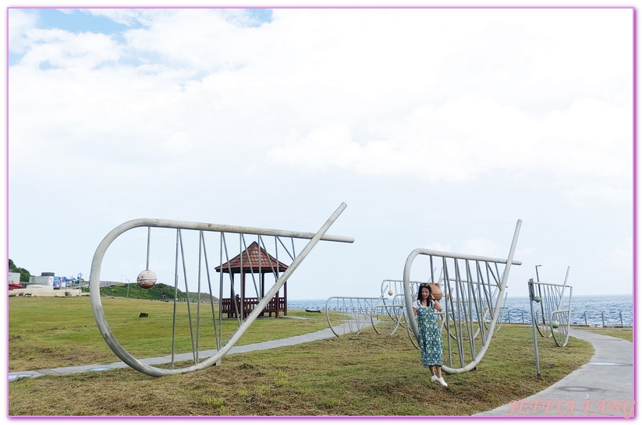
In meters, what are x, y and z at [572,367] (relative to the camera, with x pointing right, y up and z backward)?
(3.73, -2.30, -8.12)

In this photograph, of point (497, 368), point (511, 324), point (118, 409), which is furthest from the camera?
point (511, 324)

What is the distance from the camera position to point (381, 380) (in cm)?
645

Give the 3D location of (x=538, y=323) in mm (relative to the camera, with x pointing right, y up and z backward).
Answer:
(5458, -2778, -13766)

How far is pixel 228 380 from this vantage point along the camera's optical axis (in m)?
6.47

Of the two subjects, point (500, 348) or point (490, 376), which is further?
point (500, 348)

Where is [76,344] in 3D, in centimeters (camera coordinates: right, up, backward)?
(-514, -278, -1156)

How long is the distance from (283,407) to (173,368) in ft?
7.67

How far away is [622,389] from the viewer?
6406 millimetres

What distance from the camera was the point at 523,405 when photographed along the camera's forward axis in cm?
548

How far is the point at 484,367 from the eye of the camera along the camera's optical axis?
7.69m

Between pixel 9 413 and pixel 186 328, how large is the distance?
1137 cm

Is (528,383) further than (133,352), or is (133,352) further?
(133,352)

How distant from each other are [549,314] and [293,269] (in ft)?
21.5

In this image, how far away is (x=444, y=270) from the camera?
23.7 ft

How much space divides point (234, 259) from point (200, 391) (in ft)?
42.7

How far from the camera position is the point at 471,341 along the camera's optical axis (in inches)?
290

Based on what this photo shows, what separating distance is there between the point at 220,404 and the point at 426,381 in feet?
8.11

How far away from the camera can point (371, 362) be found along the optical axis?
27.9 ft

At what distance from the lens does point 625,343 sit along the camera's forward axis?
1184cm

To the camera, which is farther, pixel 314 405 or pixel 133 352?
pixel 133 352

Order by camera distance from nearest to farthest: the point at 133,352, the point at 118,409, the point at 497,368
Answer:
the point at 118,409, the point at 497,368, the point at 133,352

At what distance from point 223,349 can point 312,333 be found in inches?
277
